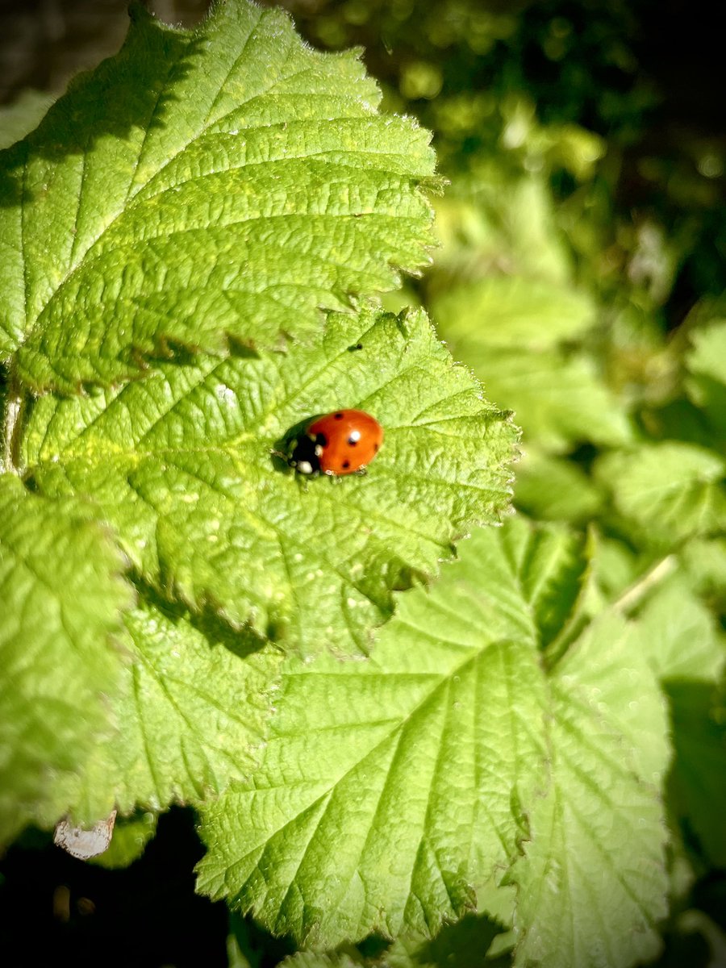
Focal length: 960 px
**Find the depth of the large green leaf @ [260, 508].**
7 centimeters.

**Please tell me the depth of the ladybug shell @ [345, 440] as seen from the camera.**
7 centimeters.

